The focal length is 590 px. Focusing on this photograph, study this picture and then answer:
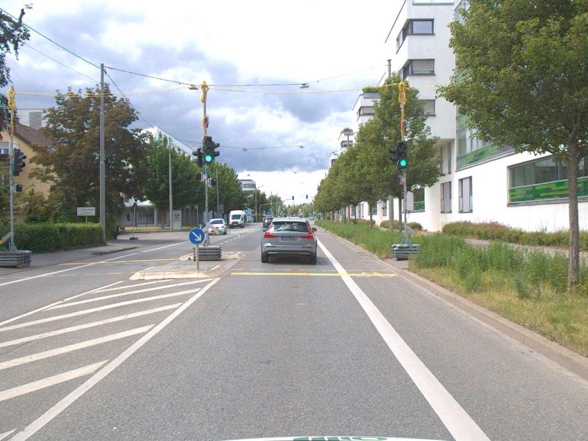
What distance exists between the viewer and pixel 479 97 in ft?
34.2

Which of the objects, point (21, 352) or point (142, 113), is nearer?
point (21, 352)

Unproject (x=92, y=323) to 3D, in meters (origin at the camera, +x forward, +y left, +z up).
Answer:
(8.71, 2.92, -1.43)

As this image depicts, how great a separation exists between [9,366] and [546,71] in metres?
8.17

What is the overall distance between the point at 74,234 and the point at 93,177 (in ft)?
39.1

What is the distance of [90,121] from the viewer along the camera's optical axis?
1679 inches

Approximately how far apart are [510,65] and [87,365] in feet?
25.2

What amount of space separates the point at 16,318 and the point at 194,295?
3.30 metres

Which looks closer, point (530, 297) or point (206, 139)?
point (530, 297)

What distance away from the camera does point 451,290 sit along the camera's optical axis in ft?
38.3

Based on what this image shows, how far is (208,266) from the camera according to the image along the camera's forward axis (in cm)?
1658

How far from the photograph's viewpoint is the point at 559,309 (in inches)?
335

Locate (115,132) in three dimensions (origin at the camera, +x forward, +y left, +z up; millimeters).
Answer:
(40573, 12087, 5676)

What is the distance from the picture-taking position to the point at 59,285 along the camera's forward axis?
1462cm

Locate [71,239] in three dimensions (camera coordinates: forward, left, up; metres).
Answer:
(30.38, 11.25, -0.90)

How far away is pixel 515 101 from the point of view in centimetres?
1011

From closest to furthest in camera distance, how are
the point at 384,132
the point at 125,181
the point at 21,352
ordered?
the point at 21,352, the point at 384,132, the point at 125,181

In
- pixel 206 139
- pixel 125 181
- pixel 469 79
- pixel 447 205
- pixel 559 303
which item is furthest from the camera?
pixel 447 205

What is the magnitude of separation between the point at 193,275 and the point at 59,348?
7.94 metres

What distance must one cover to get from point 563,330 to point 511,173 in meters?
27.4

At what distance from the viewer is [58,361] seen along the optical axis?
6434 mm

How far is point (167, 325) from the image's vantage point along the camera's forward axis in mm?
8591
